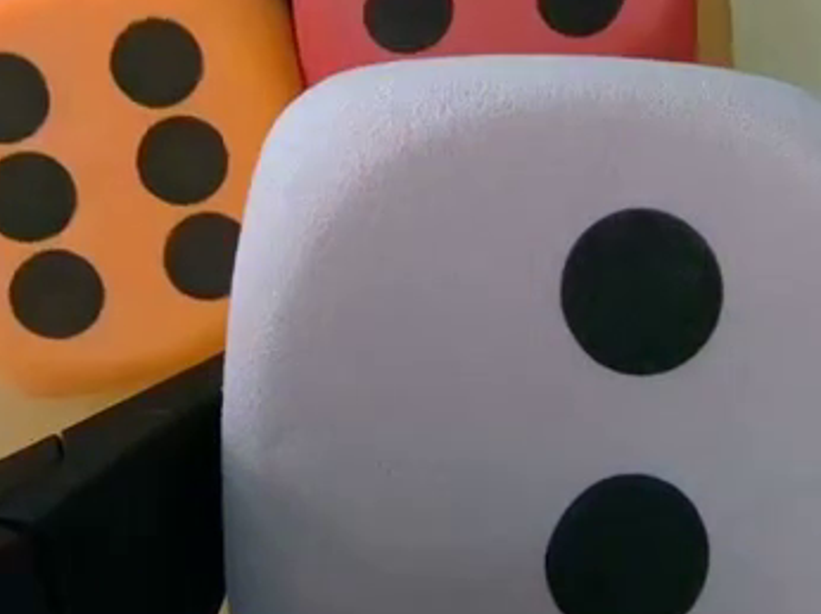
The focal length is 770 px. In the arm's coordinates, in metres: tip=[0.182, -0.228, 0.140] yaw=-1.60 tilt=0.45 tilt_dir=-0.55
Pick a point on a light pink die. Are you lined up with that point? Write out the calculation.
Light pink die: at (587, 366)
Where the gripper would land: (565, 381)
Gap right in the picture ≈ -0.006 m (measured in the arm's xy plane; from this camera angle, the point appears right of the landing spot)
Gap up in the picture ≈ 0.005 m
Picture right, in the arm's axes = (cos(yaw), sin(yaw)) = (cos(-1.60), sin(-1.60)) = (-0.029, -1.000)
Picture up, in the arm's axes = (-sin(yaw), cos(yaw)) = (1.000, -0.029)
Move = gap right × picture right + gap up × picture up = -0.006 × (-0.029, -1.000) + 0.005 × (1.000, -0.029) = (0.005, 0.006) m
New position = tip + move = (0.182, -0.228) + (0.005, 0.006) = (0.187, -0.222) m
Length of the move = √(0.005² + 0.006²) = 0.008 m
Lined up (within 0.02 m)? 0.008 < 0.02, so yes
